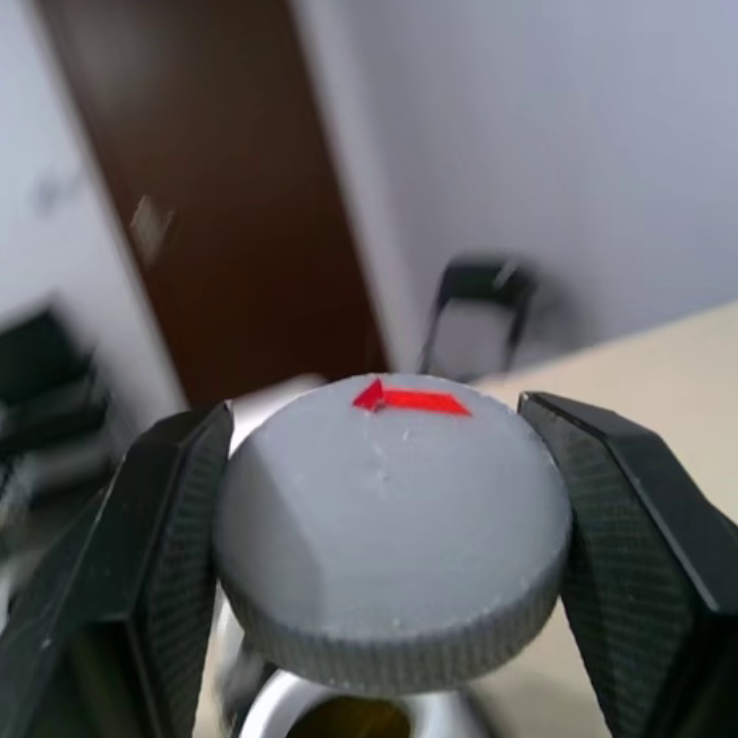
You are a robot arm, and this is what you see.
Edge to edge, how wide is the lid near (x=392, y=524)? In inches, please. 1.8in
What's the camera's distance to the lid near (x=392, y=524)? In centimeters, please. 8.0cm
